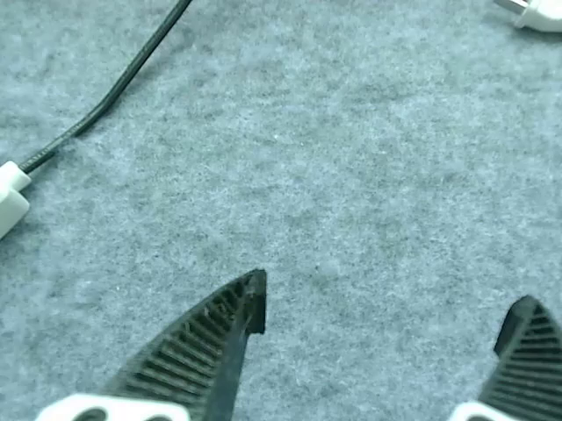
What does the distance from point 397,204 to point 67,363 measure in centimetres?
14.0

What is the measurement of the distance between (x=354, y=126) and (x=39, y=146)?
135mm

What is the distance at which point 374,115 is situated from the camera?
175 millimetres

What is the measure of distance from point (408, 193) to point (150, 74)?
0.125 metres

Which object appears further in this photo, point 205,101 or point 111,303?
point 205,101

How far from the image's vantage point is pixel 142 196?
162mm

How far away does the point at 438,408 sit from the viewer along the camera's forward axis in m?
0.142

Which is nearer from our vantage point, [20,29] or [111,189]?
[111,189]

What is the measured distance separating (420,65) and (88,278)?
6.62 inches

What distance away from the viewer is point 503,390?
0.276ft

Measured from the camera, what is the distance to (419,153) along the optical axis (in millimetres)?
170

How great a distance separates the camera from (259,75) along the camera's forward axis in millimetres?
179

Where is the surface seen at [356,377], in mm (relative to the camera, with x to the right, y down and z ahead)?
(24, 61, 145)

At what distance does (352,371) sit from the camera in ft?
0.477

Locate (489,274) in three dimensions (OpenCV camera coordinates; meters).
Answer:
(0.078, 0.025, 0.156)

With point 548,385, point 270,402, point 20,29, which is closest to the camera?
point 548,385

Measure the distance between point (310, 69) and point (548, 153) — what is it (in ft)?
0.360

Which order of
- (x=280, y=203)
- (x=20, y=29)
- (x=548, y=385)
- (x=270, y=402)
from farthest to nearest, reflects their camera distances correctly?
(x=20, y=29), (x=280, y=203), (x=270, y=402), (x=548, y=385)

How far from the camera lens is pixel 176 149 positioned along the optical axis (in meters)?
0.168

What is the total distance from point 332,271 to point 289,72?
0.301 feet

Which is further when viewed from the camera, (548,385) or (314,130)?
(314,130)

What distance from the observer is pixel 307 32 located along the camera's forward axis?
0.186 meters

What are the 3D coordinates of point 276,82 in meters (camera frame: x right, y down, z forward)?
(-0.007, -0.058, 0.178)
